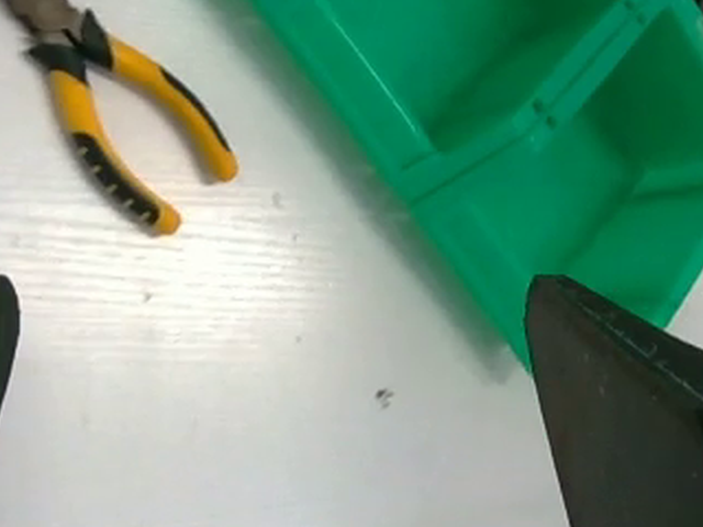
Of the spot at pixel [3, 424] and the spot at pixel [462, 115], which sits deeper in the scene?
Probably the spot at pixel [462, 115].
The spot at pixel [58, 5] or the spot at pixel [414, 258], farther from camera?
It's the spot at pixel [414, 258].
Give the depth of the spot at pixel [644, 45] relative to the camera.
The spot at pixel [644, 45] sits about 18.4 in away.
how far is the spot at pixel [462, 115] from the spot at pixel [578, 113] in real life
roughly 4.3 in
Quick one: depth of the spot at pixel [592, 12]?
I'd estimate 17.4 in.
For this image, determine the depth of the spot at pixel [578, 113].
The camera is 20.0 in from the spot at pixel [578, 113].
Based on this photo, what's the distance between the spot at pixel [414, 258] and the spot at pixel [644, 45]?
~6.9 in
